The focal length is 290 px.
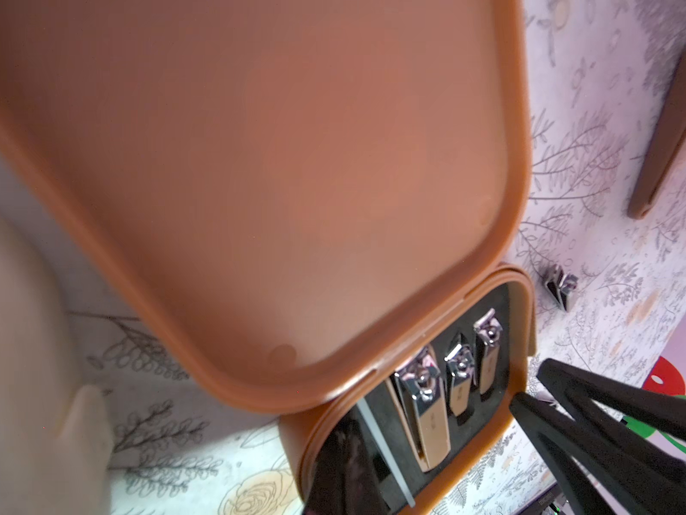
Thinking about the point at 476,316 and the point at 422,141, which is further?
the point at 476,316

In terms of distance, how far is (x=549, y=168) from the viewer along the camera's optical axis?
4.70 inches

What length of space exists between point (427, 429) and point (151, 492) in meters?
0.090

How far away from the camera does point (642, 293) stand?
0.255 meters

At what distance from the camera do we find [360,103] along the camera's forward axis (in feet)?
0.217

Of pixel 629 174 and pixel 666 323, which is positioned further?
pixel 666 323

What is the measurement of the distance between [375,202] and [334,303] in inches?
1.10

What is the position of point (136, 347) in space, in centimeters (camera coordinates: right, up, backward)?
(-4.8, -2.0, -6.8)

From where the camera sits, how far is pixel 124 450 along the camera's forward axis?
75 millimetres

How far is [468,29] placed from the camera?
75mm

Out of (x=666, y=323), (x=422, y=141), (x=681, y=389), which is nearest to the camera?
(x=422, y=141)

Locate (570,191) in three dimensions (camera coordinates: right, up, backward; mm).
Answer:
(108, 29, -135)

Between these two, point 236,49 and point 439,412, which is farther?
point 439,412

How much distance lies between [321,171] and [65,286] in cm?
5.5

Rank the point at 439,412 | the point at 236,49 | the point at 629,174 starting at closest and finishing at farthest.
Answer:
1. the point at 236,49
2. the point at 439,412
3. the point at 629,174

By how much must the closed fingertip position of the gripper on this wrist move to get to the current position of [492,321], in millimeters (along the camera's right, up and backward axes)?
(60, 28, -22)

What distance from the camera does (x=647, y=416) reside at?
4.73 inches

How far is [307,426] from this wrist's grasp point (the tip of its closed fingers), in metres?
0.021

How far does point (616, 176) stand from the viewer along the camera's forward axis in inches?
6.00

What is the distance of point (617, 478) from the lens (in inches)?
3.90

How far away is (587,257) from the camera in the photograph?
170 mm

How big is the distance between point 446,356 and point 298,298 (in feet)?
0.211

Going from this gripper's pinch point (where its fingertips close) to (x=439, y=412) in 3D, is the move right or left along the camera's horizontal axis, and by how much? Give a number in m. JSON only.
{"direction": "right", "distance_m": 0.035}

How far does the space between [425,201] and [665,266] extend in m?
0.330

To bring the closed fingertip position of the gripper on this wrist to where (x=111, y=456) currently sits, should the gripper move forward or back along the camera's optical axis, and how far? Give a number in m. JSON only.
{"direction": "back", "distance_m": 0.022}

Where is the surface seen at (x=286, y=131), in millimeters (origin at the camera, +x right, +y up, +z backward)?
(-12, 25, -61)

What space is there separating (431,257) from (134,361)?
84mm
